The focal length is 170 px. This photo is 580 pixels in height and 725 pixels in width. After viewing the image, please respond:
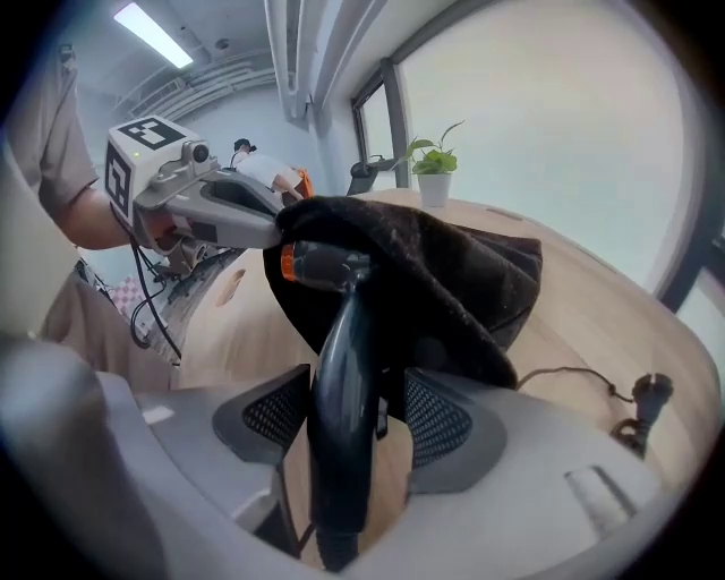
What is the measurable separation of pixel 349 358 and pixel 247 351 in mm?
126

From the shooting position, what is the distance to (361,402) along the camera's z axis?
0.087m

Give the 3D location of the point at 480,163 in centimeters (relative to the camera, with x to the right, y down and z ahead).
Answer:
(60.3, -61.8, 65.0)

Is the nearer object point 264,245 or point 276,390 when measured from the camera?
point 276,390

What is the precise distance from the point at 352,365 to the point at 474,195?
3.537ft

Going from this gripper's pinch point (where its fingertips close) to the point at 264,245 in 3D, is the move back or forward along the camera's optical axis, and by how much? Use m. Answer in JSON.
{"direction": "forward", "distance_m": 0.026}

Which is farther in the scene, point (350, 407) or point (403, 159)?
point (403, 159)

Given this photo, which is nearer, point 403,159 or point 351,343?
point 351,343

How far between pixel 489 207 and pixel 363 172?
151.1cm

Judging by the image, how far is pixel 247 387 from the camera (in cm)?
6.7

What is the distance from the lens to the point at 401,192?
0.765 m

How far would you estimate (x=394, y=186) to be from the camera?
1464mm

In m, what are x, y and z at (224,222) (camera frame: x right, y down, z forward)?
(-0.106, -0.049, 0.108)

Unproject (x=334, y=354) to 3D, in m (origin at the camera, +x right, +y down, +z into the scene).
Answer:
(-0.016, 0.041, 0.098)

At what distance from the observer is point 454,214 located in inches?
15.98

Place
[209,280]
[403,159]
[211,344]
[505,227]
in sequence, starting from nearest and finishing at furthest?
[211,344]
[505,227]
[403,159]
[209,280]

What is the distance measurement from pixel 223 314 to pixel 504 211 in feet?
2.314

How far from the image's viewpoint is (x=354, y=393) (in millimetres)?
88

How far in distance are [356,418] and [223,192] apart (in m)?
0.213

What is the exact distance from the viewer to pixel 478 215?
0.385 metres

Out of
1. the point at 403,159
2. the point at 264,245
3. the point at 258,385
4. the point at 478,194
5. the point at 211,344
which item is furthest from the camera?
the point at 478,194

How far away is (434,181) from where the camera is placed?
1.389ft

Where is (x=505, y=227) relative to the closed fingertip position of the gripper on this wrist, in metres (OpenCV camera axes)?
(0.333, -0.186, 0.201)

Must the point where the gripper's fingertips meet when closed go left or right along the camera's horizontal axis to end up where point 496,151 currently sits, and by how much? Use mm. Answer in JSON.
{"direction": "right", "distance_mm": 629}

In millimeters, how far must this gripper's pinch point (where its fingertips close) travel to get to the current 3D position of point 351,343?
20

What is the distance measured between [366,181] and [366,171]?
0.344 ft

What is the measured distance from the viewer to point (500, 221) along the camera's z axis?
33.9 cm
